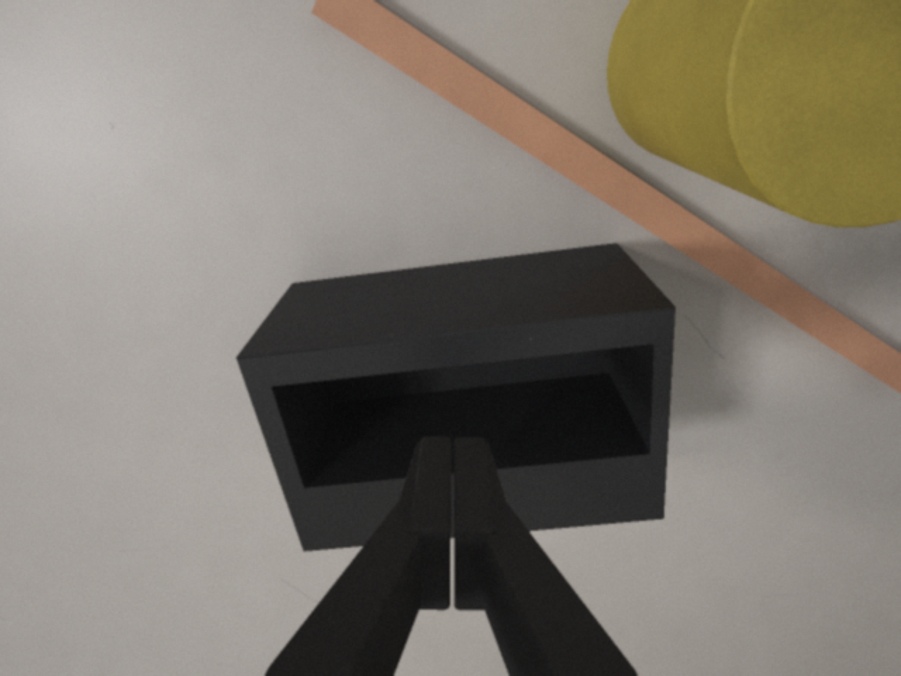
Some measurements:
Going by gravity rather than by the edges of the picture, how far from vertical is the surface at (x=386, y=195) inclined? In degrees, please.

90 deg

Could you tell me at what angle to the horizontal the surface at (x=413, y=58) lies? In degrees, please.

0 deg

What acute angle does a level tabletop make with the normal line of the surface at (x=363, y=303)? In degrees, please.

0 deg

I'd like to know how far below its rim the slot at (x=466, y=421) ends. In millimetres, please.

47 millimeters

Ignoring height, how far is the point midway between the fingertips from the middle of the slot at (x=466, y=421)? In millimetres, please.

4 millimeters

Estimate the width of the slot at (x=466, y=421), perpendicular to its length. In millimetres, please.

36 millimeters

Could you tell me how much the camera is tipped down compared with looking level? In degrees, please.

64 deg

